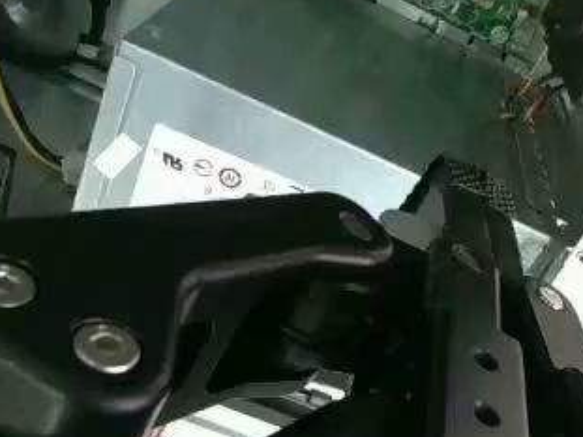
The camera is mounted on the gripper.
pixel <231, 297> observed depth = 9.6 cm
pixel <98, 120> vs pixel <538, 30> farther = pixel <538, 30>
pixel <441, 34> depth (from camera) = 33.4 cm
